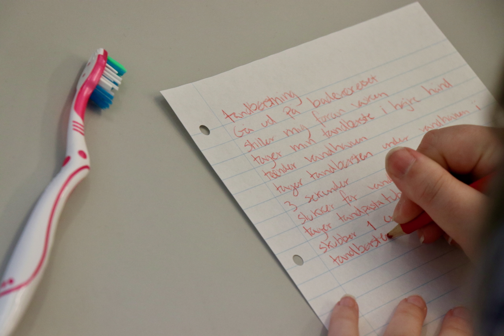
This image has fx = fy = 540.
Input: Which object lies further away from the lens, the red pencil near (x=427, y=217) or the point at (x=348, y=71)? Tell me briefly.
Output: The point at (x=348, y=71) is deeper.
Input: Camera-to-point at (x=371, y=98) range? Tell me briefly.
Output: Estimated at 388 millimeters.
Input: Estimate how far the red pencil near (x=427, y=217) lies from the point at (x=348, y=71) in the physical scene. Tell me briefly.
Output: They're about 127 millimeters apart.
Input: Give the depth of the point at (x=239, y=12) relative to the camera. Tell me briefly.
Output: Close to 408 millimeters.
Input: If you stretched a string from the point at (x=326, y=56) straight to the point at (x=239, y=12), how long would it be? Tell me briefly.
Output: About 74 millimeters, straight-line.
Input: Where along the depth axis is the point at (x=326, y=56), counting from the camera? Tell me briefly.
Output: It's roughly 397 millimeters from the lens.
